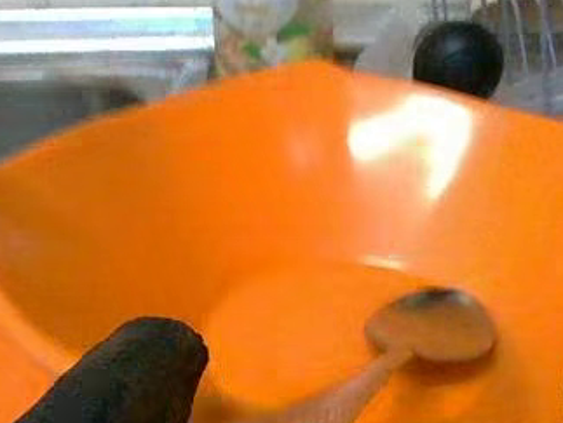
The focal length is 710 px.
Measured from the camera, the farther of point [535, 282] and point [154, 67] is point [154, 67].
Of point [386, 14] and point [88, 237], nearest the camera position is point [88, 237].
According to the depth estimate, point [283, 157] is 26.2cm from the camera.
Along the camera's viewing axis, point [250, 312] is 23.5cm out.
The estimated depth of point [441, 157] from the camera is 25.0cm.
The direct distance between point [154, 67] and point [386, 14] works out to 17.8cm.
